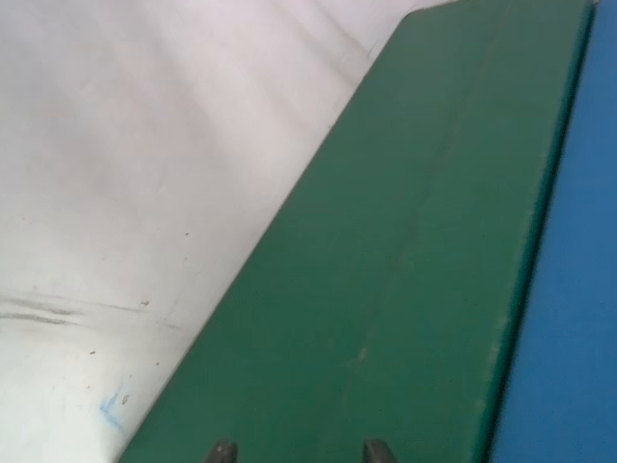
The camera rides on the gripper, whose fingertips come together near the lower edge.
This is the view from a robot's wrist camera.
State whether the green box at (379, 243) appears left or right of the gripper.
Right
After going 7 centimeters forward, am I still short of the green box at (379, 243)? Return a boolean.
True
